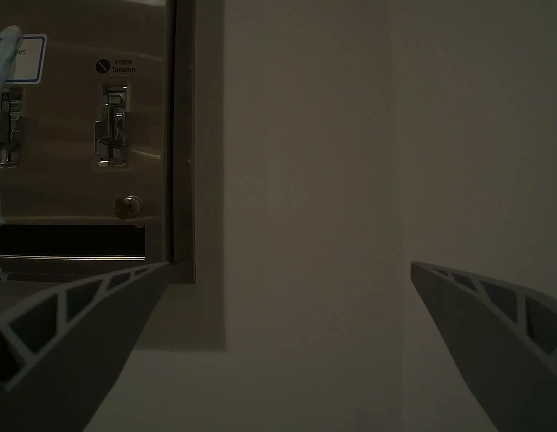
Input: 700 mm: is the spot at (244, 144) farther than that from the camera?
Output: no
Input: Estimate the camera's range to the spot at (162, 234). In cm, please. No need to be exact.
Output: The camera sees the spot at (162, 234) at a depth of 37 cm.
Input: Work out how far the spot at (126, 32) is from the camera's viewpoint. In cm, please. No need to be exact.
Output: Seen from the camera, the spot at (126, 32) lies at a depth of 36 cm.
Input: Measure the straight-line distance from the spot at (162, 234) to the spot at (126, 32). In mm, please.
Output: The estimated distance from the spot at (126, 32) to the spot at (162, 234) is 222 mm.
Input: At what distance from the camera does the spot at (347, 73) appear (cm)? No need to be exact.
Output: The spot at (347, 73) lies at roughly 42 cm from the camera.
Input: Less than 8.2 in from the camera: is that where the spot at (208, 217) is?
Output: no
